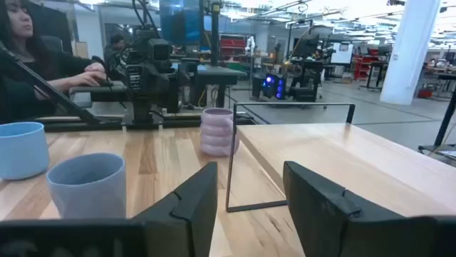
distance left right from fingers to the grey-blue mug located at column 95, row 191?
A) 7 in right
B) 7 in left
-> B) 7 in left
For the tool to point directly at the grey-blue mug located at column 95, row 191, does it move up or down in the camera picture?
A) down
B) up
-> A) down
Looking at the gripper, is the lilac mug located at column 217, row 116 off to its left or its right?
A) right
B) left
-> B) left
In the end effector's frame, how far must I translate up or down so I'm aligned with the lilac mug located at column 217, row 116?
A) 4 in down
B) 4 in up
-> A) 4 in down
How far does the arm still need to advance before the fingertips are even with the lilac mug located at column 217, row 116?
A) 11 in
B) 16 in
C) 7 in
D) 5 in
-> B) 16 in
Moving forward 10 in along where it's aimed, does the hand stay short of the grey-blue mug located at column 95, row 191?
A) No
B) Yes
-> A) No
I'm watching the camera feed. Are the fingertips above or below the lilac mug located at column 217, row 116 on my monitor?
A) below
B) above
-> A) below
